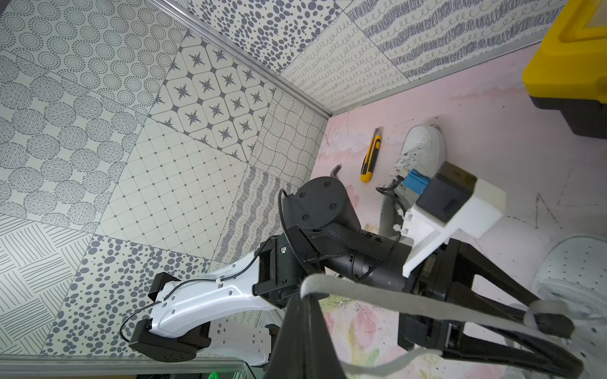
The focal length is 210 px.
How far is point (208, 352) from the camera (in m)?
0.383
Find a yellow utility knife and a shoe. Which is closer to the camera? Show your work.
Yellow utility knife: at (376, 141), depth ≈ 61.2 cm
Shoe: at (422, 154), depth ≈ 42.4 cm
Comparison: 42.4 < 61.2
Answer: shoe
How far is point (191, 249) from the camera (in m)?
0.731
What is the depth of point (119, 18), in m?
0.608
